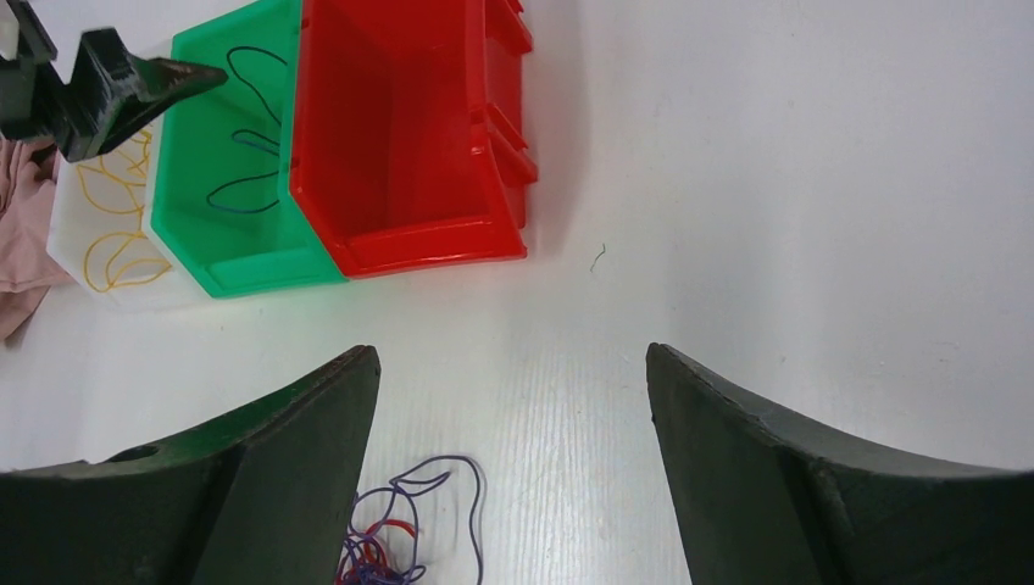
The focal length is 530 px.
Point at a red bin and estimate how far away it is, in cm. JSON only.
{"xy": [415, 170], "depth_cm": 35.6}
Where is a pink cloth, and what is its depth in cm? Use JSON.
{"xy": [31, 271], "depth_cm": 47.8}
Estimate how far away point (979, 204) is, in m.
0.23
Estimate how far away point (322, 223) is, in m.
0.30
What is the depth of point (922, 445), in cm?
22.2
